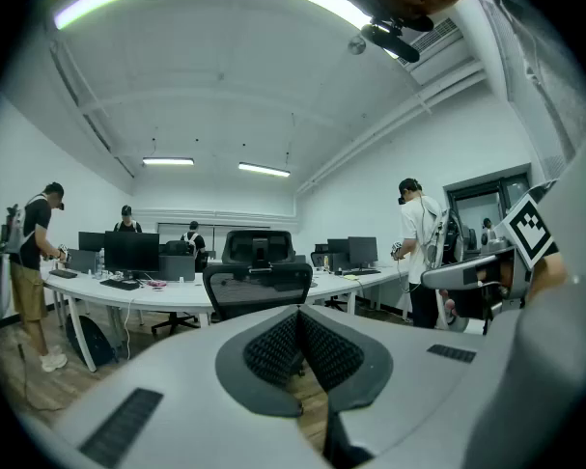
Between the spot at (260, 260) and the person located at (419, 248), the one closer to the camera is the spot at (260, 260).
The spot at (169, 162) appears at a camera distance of 2.44 m.
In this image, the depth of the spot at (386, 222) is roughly 2.16 m.
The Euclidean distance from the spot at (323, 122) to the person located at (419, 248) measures 2.72 m.
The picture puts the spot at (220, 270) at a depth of 0.58 m.
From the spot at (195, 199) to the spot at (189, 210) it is 0.38 m.
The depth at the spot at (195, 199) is 3.70 m.
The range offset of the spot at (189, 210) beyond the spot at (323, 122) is 1.23 m.
